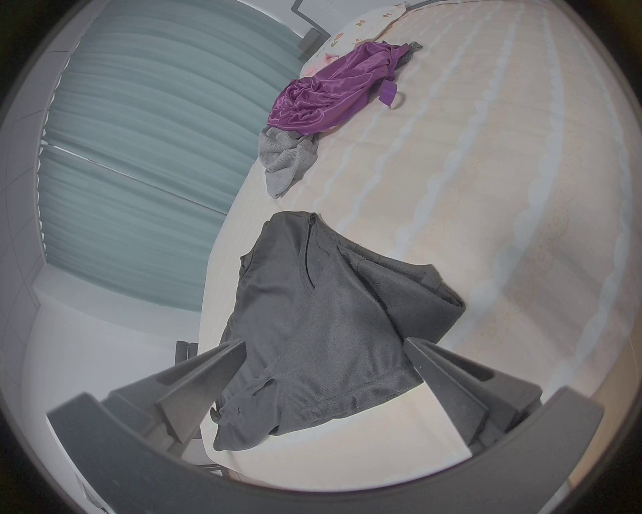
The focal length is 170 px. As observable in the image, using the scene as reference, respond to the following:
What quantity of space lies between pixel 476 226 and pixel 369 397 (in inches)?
5.84

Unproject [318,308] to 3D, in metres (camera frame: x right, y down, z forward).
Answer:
(-0.002, 0.054, 0.179)

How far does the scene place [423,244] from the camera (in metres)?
0.127

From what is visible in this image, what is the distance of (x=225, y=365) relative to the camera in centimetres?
6.9

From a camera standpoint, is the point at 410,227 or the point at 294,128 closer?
the point at 410,227

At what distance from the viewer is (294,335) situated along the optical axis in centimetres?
19.4

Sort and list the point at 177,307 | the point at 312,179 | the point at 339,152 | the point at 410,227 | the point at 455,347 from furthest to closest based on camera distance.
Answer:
the point at 177,307 > the point at 312,179 > the point at 339,152 > the point at 410,227 > the point at 455,347

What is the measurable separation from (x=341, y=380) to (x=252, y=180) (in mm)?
914

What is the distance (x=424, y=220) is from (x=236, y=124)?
160.7cm

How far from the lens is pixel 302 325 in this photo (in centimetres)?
19.0

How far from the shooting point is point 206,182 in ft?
4.206

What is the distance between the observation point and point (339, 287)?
6.55 inches

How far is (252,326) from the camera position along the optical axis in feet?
0.974

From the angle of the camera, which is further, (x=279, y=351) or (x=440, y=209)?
(x=279, y=351)

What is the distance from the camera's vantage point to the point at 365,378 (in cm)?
11.6

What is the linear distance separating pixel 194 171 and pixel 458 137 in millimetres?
1729

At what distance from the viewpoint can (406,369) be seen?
0.322ft

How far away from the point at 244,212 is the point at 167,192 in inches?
48.41

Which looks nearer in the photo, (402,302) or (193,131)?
(402,302)

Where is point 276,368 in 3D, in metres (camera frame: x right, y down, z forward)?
(-0.055, 0.139, 0.190)

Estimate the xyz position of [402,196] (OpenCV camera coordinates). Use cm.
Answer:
(8.0, -5.8, 15.3)

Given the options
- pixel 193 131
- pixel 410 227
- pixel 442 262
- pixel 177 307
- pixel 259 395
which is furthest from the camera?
pixel 177 307

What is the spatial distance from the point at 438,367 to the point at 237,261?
0.555m
